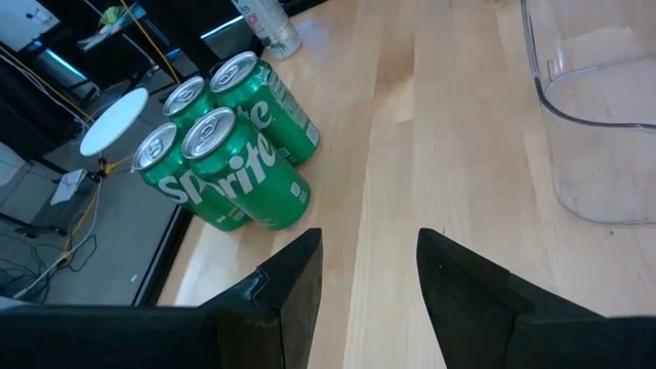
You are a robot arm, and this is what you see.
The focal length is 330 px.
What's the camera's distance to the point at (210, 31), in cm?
351.0 cm
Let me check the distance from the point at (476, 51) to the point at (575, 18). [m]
0.089 m
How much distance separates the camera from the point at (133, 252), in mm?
2199 mm
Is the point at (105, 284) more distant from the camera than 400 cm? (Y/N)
N
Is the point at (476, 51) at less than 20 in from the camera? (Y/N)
Y
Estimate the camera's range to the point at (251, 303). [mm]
61 mm
